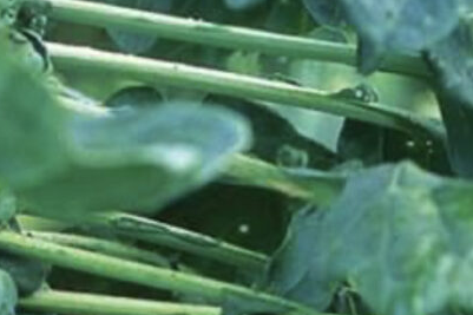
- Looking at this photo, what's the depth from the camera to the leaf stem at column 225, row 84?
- ~41.5 inches
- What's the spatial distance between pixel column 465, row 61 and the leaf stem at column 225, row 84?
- ~3.1 inches
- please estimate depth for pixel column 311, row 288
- ~39.4 inches
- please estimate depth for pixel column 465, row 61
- ~41.4 inches
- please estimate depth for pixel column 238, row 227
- ~45.8 inches
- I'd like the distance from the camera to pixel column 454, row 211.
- ~37.4 inches
